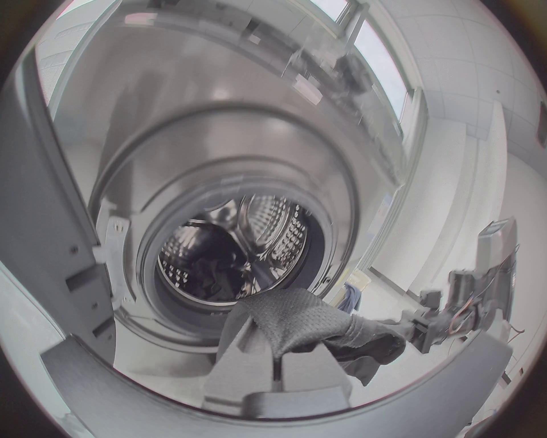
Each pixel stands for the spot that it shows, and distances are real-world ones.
the spot at (176, 292) to the spot at (378, 131) straight line	460 mm.
sensor-to-spot at (233, 163) distance	139 mm.
larger camera distance the spot at (255, 158) or the spot at (365, 128)	The spot at (365, 128).
distant one of the spot at (176, 292), the spot at (396, 243)	The spot at (396, 243).
the spot at (378, 131) depth from viewpoint	184 mm.
the spot at (353, 177) camera distance	211 mm.
